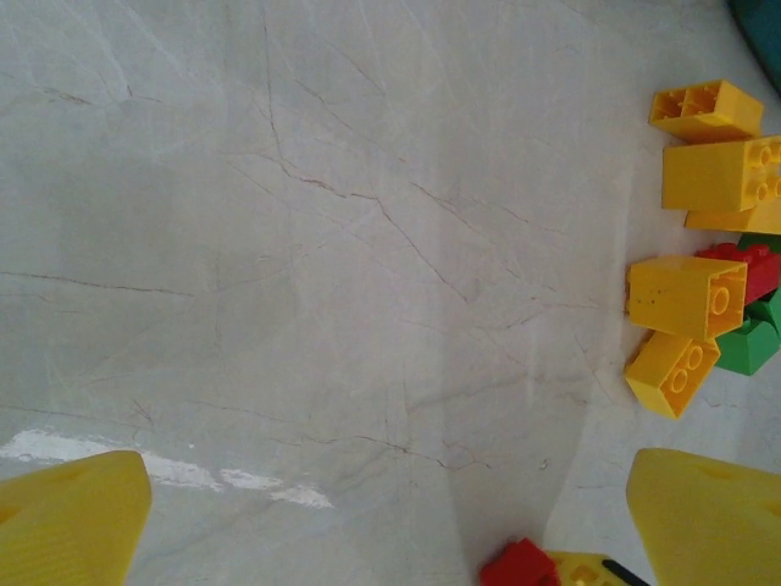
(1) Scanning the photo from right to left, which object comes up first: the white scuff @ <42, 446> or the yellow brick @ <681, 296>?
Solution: The yellow brick
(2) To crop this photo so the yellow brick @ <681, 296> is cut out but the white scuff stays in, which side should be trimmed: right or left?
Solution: Right
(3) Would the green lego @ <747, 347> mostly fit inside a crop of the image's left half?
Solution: No
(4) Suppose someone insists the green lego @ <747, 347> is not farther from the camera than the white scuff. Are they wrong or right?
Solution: Wrong
